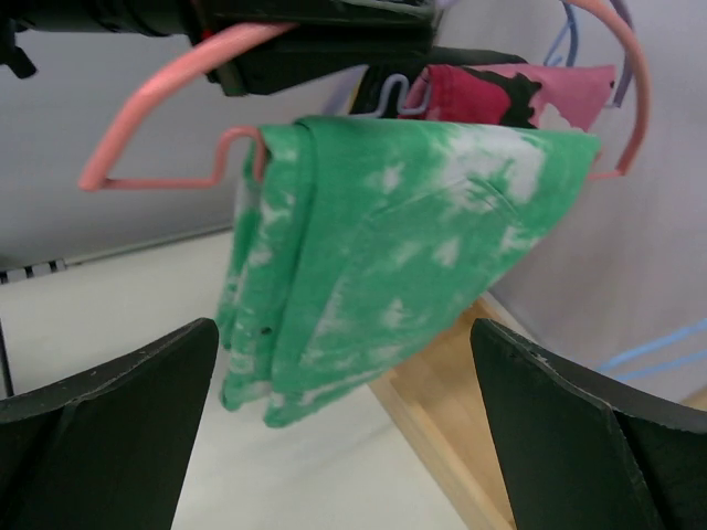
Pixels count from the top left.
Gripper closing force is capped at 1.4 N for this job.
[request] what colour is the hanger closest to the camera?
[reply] It's a salmon pink.
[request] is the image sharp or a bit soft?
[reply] It's a bit soft and grainy, with the background blurrier.
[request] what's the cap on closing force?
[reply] The closing force is capped at 1.4 N.
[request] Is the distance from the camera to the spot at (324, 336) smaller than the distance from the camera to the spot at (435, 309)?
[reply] yes
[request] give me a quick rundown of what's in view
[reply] A folded piece of patterned fabric hangs over the bar of a plastic hanger, with another patterned cloth on a hanger behind it. Two dark gripper fingers come in from the lower left and right, and a black mechanical part holds or sits by the hanger at the top. Behind are pale surfaces and a light wooden piece.
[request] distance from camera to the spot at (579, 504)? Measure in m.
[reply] Approximately 0.080 m.
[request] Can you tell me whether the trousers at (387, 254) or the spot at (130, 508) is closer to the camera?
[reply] The closer one is the spot at (130, 508).
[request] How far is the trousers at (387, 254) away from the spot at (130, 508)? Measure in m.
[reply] Roughly 0.208 m.
